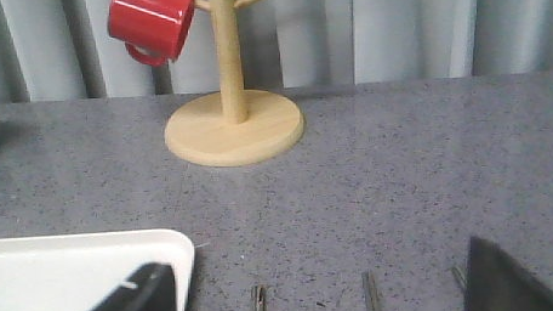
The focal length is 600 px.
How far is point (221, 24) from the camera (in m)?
0.578
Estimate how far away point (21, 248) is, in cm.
48.3
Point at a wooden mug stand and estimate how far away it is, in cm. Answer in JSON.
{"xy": [237, 126], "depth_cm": 63.0}
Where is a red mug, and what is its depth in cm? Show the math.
Position in the image: (150, 11)
Opposite edges: (109, 8), (187, 32)
Apparent size = √((187 - 109)² + (32 - 8)²) = 82 px
Physical size ≈ 7.1 cm
Depth = focal length × physical size / apparent size = 600 × 7.1 / 82 = 52.0 cm
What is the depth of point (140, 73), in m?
0.728
